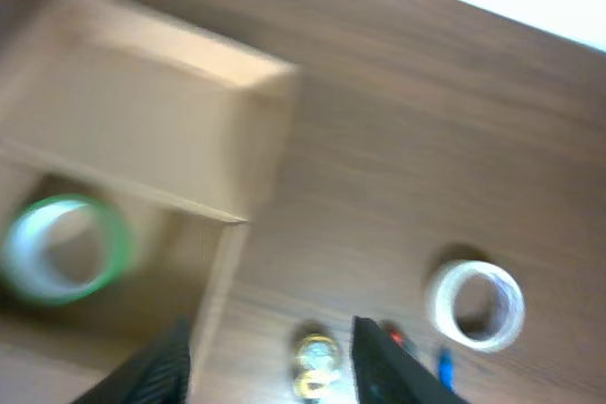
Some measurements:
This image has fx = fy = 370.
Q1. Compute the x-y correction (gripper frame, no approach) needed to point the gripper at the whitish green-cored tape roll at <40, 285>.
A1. 20.6 cm left; 13.0 cm down

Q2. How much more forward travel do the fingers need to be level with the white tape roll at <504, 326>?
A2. 23.0 cm

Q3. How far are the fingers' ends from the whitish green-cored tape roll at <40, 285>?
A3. 30.7 cm

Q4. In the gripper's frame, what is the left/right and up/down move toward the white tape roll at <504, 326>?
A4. 25.0 cm right; 21.5 cm down

